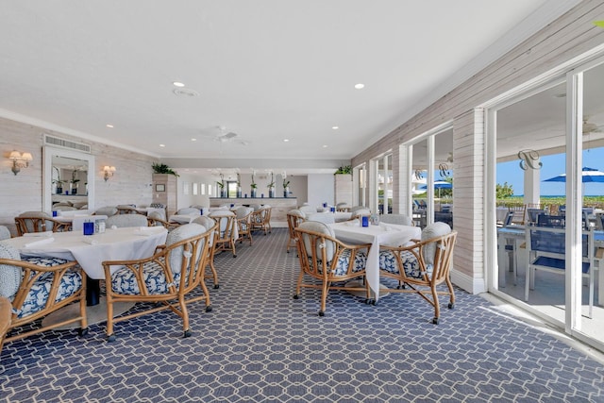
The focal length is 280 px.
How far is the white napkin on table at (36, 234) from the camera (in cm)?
291.1
